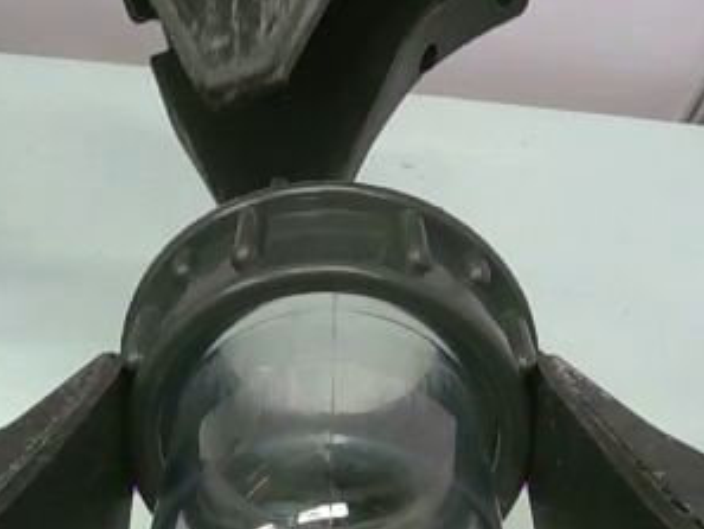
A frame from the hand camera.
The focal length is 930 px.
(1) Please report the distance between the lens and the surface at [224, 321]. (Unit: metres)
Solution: 0.132 metres
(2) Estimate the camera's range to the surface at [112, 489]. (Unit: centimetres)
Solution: 12.6 centimetres
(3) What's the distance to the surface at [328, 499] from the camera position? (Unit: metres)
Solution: 0.122 metres
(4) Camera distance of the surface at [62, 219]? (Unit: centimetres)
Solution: 60.5 centimetres
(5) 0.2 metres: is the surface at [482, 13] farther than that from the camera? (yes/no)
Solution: Yes
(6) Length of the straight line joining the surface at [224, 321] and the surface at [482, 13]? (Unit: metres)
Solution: 0.147 metres
